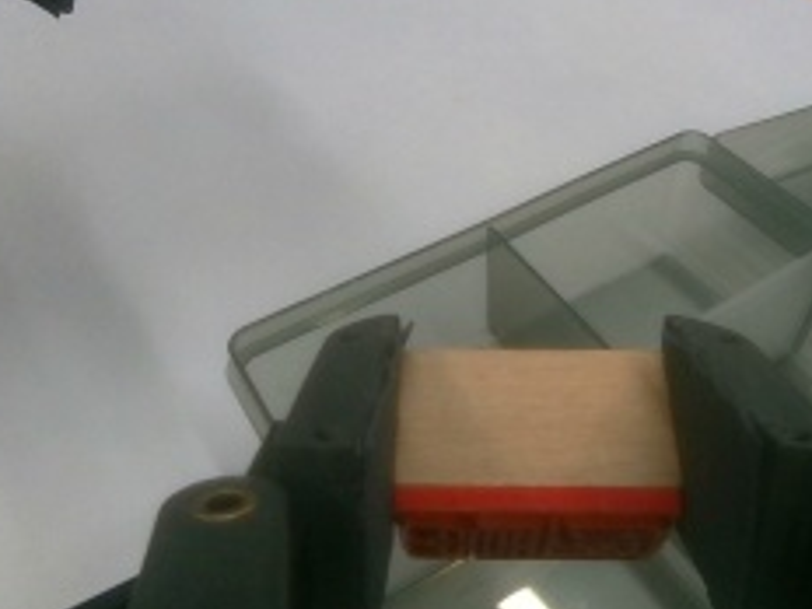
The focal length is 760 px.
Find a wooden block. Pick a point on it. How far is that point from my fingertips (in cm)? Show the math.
Where the fingertips would meet: at (524, 370), depth: about 11.2 cm
Wooden block: at (533, 449), depth: about 8.2 cm
Ahead = object depth - fingertip depth = 8.2 - 11.2 = -3.0 cm
Right of the fingertips: about -0.1 cm
Down from the fingertips: about 0.7 cm
Distance = sqrt(ahead^2 + right^2 + down^2) = sqrt((-3.0)^2 + (-0.1)^2 + 0.7^2) = 3.1 cm
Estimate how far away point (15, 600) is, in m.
0.165
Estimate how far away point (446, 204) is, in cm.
24.5
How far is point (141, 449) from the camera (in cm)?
18.9
